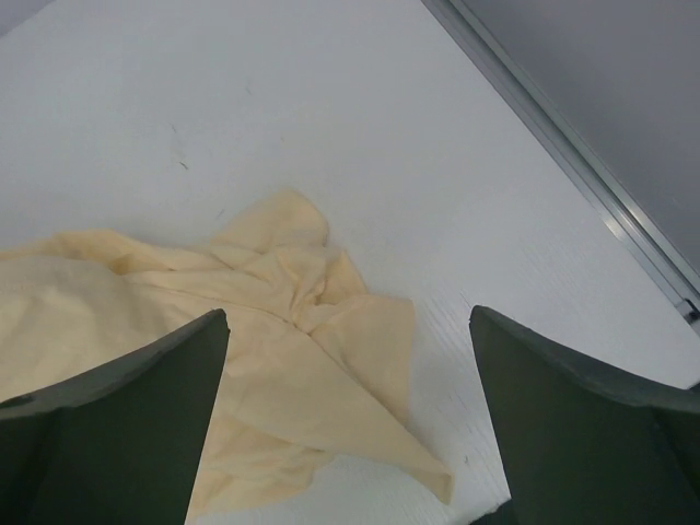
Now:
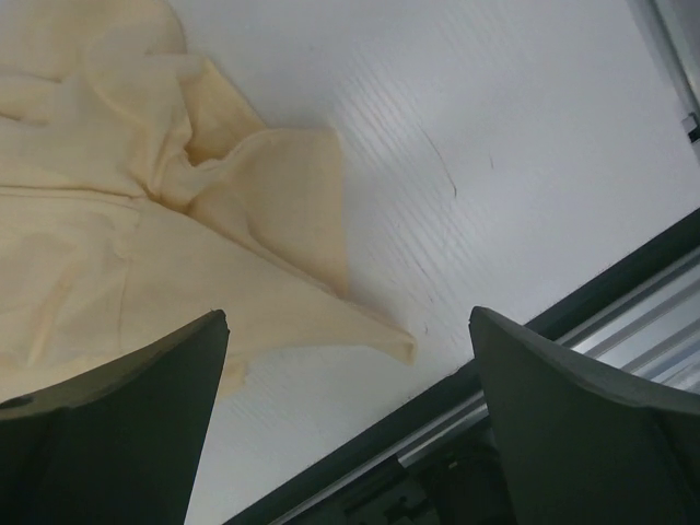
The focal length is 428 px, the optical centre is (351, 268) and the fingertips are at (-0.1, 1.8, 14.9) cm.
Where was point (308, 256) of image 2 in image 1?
[378, 383]
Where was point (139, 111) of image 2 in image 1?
[300, 275]
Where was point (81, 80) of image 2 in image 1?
[274, 255]
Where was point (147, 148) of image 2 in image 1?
[297, 294]
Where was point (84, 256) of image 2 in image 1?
[246, 346]
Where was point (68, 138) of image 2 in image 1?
[256, 283]
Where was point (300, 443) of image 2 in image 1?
out of view
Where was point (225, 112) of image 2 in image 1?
[345, 281]
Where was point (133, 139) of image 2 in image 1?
[292, 288]
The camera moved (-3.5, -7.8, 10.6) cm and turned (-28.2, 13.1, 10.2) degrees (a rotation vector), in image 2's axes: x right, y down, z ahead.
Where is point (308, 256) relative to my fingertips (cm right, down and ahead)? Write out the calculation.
In image 1: (378, 383)
Lens distortion: small
Without the rotation = (378, 383) rotated by (28.2, -13.1, -10.2) degrees = (279, 171)
Shift in y = 171 − 256 = -85 px
Pixels from centre = 171 − 268 = -97 px
Depth = (focal length × move down − pixels from centre × move ahead) ÷ shift = (428 × (-7.8) − (-97) × 10.6) ÷ (-85) = (-3338.4 − (-1028.2)) ÷ (-85) = -2310.2 ÷ (-85) = 27.2 cm
Right of the camera = (x − centre x) × depth ÷ focal length = (308 − 351) × 27.2 ÷ 428 = -2.7 cm
Down from the camera = (y − centre y) × depth ÷ focal length = (256 − 268) × 27.2 ÷ 428 = -0.8 cm
From the fingertips = (right, down, depth) − fingertips = (-2.7, -0.8, 27.2) − (-0.1, 1.8, 14.9) = (-2.6, -2.6, 12.3) cm
Between the fingers? no
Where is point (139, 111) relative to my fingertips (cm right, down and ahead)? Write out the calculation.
In image 1: (300, 275)
Lens distortion: small
Without the rotation = (300, 275) rotated by (28.2, -13.1, -10.2) degrees = (163, 62)
Shift in y = 62 − 111 = -49 px
Pixels from centre = 62 − 268 = -206 px
Depth = (focal length × move down − pixels from centre × move ahead) ÷ shift = (428 × (-7.8) − (-206) × 10.6) ÷ (-49) = (-3338.4 − (-2183.6)) ÷ (-49) = -1154.8 ÷ (-49) = 23.6 cm
Right of the camera ≈ -11.8 cm
Down from the camera ≈ -8.8 cm
From the fingertips = (right, down, depth) − fingertips = (-11.8, -8.8, 23.6) − (-0.1, 1.8, 14.9) = (-11.7, -10.6, 8.7) cm
Between the fingers? no
